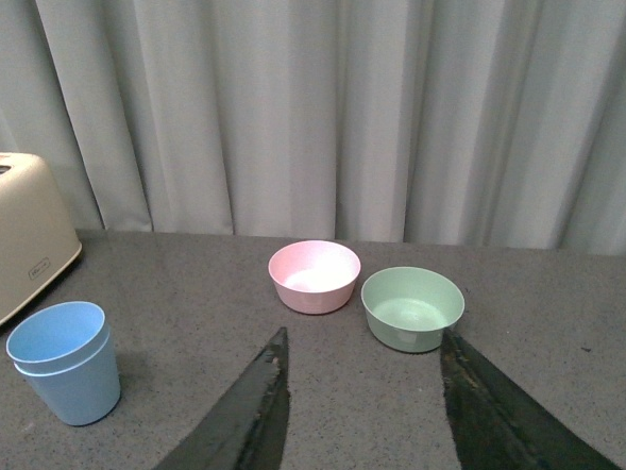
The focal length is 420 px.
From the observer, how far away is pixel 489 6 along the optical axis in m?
0.521

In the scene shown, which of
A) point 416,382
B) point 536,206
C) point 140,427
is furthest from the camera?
point 536,206

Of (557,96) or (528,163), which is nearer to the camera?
(557,96)

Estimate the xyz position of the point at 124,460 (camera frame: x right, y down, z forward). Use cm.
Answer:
(-16.4, 19.7, 36.5)

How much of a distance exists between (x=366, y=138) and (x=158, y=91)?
295 mm

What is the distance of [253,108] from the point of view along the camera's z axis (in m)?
0.609

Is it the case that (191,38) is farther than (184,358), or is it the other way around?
(191,38)

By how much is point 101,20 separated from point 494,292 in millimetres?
640

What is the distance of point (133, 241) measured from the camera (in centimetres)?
70.4

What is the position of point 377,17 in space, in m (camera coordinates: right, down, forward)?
(0.082, -0.275, 0.536)

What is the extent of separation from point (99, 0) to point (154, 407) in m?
0.510

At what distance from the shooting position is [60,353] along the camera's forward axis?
1.306ft

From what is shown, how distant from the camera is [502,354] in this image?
18.38 inches

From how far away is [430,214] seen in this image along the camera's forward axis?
696 millimetres

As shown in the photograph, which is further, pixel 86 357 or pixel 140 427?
pixel 140 427

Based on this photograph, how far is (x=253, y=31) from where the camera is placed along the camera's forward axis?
0.555 m

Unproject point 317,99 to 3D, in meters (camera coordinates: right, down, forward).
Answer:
(0.006, -0.187, 0.587)

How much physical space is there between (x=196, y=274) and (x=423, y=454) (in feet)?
1.286

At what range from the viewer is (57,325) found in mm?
401

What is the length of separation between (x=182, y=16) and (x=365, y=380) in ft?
1.605

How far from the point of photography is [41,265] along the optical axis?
56.9cm

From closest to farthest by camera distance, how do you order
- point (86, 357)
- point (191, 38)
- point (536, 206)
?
point (86, 357) < point (191, 38) < point (536, 206)

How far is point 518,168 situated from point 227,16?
0.479 m
